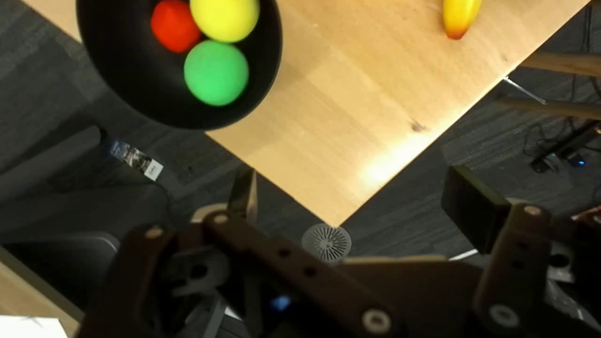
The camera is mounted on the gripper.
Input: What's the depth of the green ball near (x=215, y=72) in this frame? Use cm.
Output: 31 cm or so.
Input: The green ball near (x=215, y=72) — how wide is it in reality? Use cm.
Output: Somewhere near 6 cm.
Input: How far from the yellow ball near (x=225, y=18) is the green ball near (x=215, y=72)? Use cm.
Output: 5 cm or so.
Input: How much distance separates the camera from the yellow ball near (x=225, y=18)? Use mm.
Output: The camera is 288 mm from the yellow ball near (x=225, y=18).
